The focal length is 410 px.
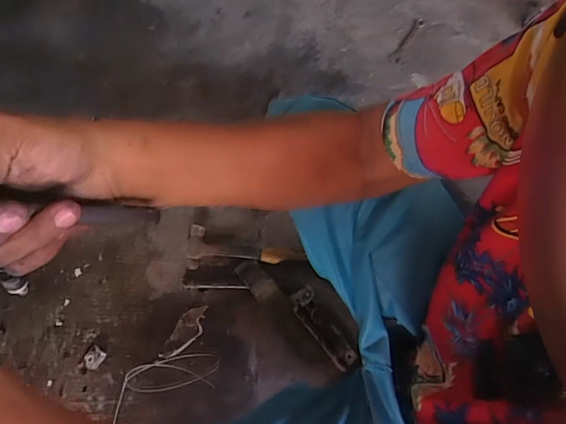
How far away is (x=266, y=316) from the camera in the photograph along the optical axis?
82.6 cm

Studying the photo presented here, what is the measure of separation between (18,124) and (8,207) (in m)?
0.046

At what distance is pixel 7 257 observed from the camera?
0.781 ft

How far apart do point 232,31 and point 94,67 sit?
1.285 feet

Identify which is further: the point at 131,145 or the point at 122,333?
the point at 122,333

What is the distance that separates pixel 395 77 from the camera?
118.8 centimetres

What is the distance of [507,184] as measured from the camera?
0.319 metres

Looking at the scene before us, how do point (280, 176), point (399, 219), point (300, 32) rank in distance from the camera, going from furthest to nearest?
point (300, 32), point (399, 219), point (280, 176)

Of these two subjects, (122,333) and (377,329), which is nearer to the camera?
(377,329)

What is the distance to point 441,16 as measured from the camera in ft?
4.430

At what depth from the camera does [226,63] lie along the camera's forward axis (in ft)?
3.720

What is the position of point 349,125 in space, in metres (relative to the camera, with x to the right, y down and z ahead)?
(0.061, -0.079, 0.376)

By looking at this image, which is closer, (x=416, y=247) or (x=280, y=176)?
(x=280, y=176)

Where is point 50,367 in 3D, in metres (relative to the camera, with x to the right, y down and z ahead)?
(-0.439, 0.294, 0.775)

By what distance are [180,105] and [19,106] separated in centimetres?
42.5

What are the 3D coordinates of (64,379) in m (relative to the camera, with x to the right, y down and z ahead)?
(-0.406, 0.313, 0.764)

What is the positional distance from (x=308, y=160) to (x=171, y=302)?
1.853ft

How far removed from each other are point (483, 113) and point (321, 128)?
0.132 meters

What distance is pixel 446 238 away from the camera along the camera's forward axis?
19.37 inches

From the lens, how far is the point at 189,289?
2.728 feet

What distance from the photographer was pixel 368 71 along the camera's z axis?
117.4 cm

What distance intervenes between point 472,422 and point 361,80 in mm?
1014

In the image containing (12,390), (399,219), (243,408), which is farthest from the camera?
(243,408)
